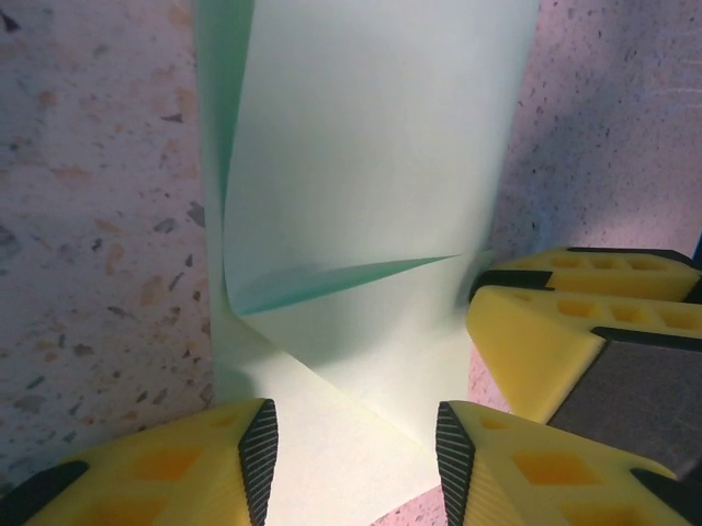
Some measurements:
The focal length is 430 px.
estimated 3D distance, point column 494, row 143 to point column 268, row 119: 79 mm.
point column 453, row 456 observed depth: 83 mm.
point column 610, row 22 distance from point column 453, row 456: 168 mm.
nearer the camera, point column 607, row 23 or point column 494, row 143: Point column 494, row 143.
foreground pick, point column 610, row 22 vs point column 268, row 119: Point column 268, row 119.
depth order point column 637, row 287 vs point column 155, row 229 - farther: Point column 637, row 287.
